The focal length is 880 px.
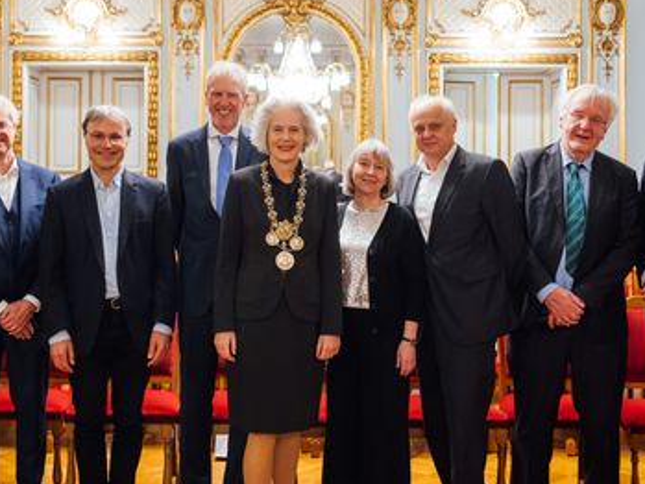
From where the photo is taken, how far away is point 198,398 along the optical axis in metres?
3.11

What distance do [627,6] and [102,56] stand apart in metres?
5.09

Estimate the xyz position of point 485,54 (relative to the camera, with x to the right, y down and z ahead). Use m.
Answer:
(1.56, -1.81, 8.60)

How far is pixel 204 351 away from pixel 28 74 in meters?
6.36

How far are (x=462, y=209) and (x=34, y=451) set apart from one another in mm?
1735

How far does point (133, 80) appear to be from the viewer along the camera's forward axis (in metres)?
8.69

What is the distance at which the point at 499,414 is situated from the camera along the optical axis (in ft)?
11.1

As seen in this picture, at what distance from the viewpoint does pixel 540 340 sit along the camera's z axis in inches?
124

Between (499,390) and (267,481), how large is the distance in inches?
66.0

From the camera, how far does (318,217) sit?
108 inches

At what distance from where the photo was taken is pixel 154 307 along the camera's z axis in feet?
10.1

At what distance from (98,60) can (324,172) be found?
6.06 metres

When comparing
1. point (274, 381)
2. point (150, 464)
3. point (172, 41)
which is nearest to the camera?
point (274, 381)

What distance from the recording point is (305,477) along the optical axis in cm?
394

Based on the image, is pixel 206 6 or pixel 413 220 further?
pixel 206 6

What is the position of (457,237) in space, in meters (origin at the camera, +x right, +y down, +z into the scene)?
(0.44, -0.02, 2.92)

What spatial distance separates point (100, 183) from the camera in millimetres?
3036

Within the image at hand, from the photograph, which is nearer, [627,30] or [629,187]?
[629,187]

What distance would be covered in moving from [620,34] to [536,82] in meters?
0.88

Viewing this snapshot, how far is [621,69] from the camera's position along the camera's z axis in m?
8.69

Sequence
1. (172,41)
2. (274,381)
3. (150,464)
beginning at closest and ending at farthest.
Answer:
(274,381)
(150,464)
(172,41)

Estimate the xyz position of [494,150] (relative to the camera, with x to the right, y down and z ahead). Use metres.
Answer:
(1.73, -0.93, 9.10)

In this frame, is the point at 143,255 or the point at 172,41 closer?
the point at 143,255
